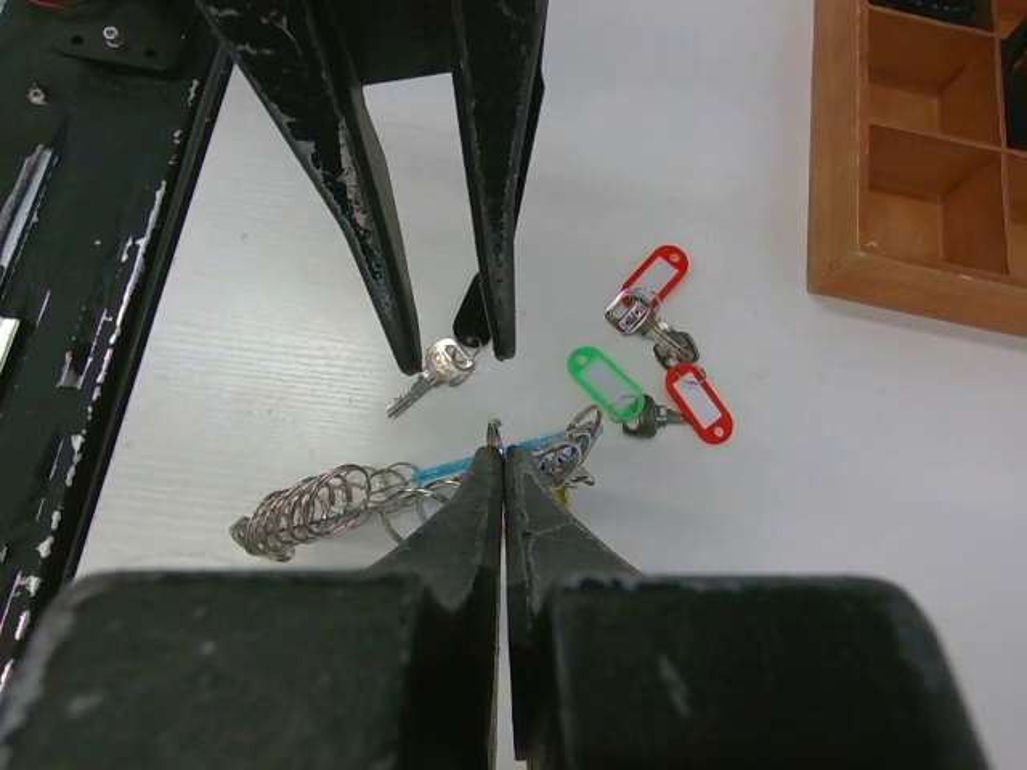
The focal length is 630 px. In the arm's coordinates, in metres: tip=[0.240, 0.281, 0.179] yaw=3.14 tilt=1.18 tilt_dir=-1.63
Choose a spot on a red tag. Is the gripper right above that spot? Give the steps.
Red tag: at (700, 405)
Spot straight below the gripper: (461, 518)
Offset right in the picture ≈ 0.127 m
Offset up in the picture ≈ 0.060 m
Picture right, in the arm's axes = (cos(yaw), sin(yaw)) = (cos(3.14), sin(3.14)) = (-1.000, 0.002)
Picture up, in the arm's axes = (-sin(yaw), cos(yaw)) = (-0.002, -1.000)
Move = offset right * picture right + offset up * picture up = 0.127 * (-1.000, 0.002) + 0.060 * (-0.002, -1.000) = (-0.127, -0.060) m
Goal = tip + move = (0.240, 0.281) + (-0.127, -0.060) = (0.113, 0.221) m
Length of the move = sqrt((-0.127)^2 + (-0.060)^2) = 0.140 m
Lined up (within 0.02 m)? 0.140 >= 0.02, so no
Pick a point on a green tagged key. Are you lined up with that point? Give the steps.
Green tagged key: at (612, 389)
Spot straight below the gripper: (461, 518)
Offset right in the picture ≈ 0.079 m
Offset up in the picture ≈ 0.068 m
Picture right, in the arm's axes = (cos(yaw), sin(yaw)) = (cos(3.14), sin(3.14)) = (-1.000, 0.002)
Picture up, in the arm's axes = (-sin(yaw), cos(yaw)) = (-0.002, -1.000)
Move = offset right * picture right + offset up * picture up = 0.079 * (-1.000, 0.002) + 0.068 * (-0.002, -1.000) = (-0.079, -0.068) m
Goal = tip + move = (0.240, 0.281) + (-0.079, -0.068) = (0.161, 0.213) m
Length of the move = sqrt((-0.079)^2 + (-0.068)^2) = 0.104 m
Lined up (within 0.02 m)? 0.104 >= 0.02, so no
